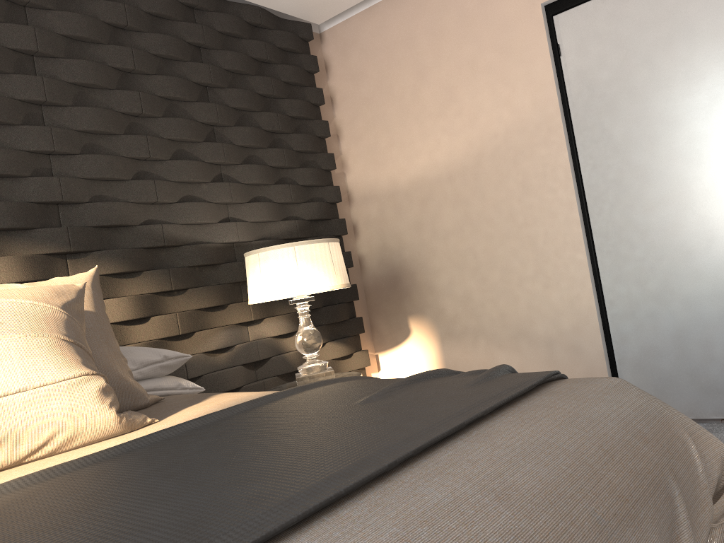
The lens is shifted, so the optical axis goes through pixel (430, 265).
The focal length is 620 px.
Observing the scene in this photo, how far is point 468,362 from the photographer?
11.5 feet

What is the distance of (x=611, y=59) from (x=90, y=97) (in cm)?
233

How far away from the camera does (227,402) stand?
1659 millimetres

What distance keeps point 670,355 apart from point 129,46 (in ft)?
9.35

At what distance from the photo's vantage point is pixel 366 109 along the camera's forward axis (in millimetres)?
3770

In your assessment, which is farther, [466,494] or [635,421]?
[635,421]

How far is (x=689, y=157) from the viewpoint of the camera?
2.79 metres

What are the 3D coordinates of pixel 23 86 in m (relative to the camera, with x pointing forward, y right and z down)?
(2.38, -1.56, -0.68)

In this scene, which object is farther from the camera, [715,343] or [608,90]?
[608,90]

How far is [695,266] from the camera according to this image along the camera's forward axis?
111 inches

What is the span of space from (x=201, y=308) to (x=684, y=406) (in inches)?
89.7

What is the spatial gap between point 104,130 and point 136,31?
553 millimetres

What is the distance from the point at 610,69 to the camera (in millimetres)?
2952

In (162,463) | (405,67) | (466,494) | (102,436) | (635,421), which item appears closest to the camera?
(466,494)

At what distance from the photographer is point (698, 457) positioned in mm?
1202

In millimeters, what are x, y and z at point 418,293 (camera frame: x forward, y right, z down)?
(3665, -72, 168)

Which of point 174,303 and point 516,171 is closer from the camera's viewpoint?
point 174,303

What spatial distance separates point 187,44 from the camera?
3.03 metres

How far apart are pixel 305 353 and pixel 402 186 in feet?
4.20

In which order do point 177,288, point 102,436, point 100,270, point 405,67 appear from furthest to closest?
1. point 405,67
2. point 177,288
3. point 100,270
4. point 102,436

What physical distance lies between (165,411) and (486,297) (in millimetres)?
2010

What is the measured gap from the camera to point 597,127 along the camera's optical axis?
3.01 metres

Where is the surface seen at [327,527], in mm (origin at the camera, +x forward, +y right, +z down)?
(725, -121, 305)
